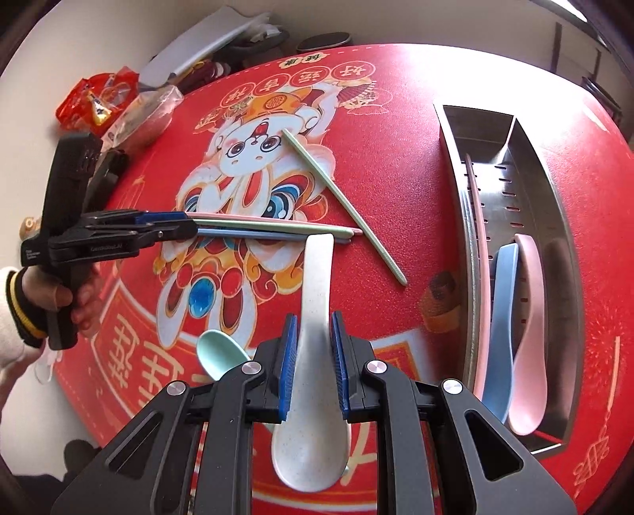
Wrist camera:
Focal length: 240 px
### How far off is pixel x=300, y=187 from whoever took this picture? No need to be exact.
The camera sees pixel x=300, y=187 at a depth of 9 inches.

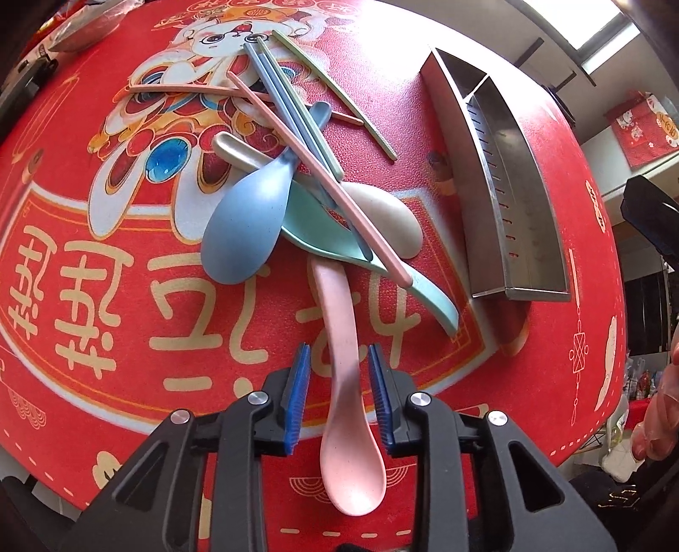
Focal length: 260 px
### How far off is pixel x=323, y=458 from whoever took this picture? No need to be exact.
The camera sees pixel x=323, y=458 at a depth of 4 inches.

